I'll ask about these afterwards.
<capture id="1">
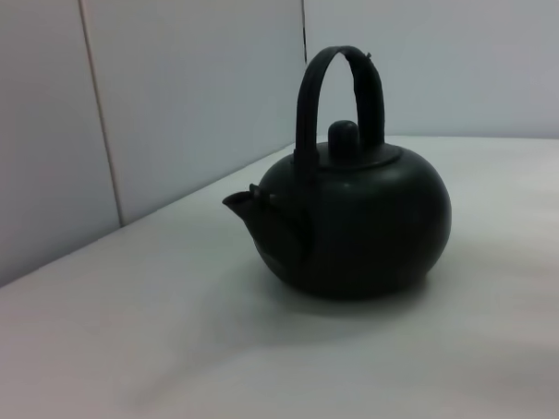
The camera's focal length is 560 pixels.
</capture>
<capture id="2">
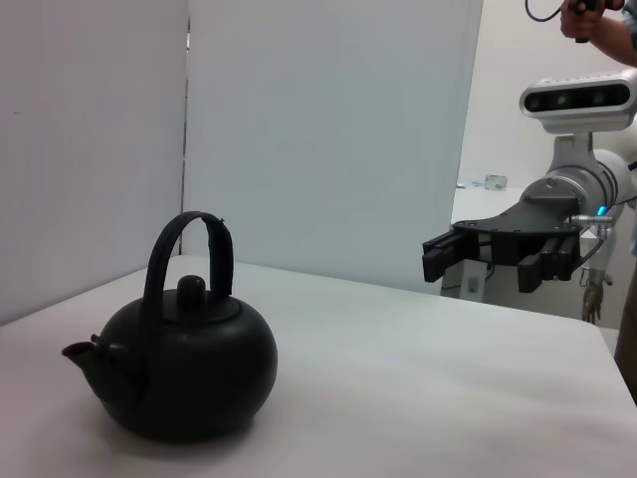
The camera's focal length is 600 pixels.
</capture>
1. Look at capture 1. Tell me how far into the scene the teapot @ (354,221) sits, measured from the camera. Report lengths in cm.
The camera is 33.2 cm from the teapot @ (354,221).
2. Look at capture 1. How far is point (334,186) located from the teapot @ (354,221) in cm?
2.4 cm
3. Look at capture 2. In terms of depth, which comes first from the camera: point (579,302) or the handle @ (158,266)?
The handle @ (158,266), it seems.
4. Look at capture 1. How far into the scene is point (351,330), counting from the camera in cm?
Maybe 33.1 cm.
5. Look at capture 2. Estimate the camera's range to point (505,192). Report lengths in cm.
Close to 252.6 cm.
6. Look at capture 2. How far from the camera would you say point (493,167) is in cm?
About 267.0 cm.
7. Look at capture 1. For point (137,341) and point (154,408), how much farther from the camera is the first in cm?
The gap is 6.1 cm.
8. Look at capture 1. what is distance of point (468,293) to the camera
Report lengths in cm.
36.0 cm or so.
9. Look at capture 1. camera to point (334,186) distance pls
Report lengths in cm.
I'd say 33.7 cm.
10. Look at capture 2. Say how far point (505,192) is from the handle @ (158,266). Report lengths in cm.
About 231.1 cm apart.
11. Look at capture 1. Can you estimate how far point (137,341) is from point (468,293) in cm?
approx 20.8 cm
